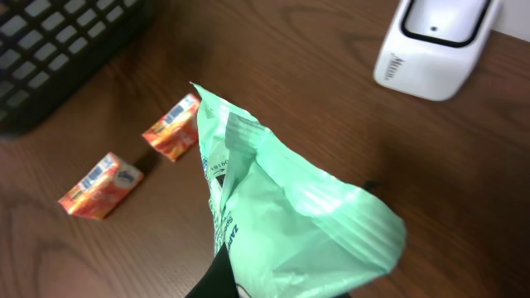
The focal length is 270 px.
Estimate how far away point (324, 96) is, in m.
0.34
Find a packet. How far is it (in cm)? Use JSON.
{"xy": [171, 136], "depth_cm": 30.4}
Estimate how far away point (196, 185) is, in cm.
32.4
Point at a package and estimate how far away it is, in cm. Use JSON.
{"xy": [113, 178], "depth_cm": 29.6}
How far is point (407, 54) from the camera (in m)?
0.28
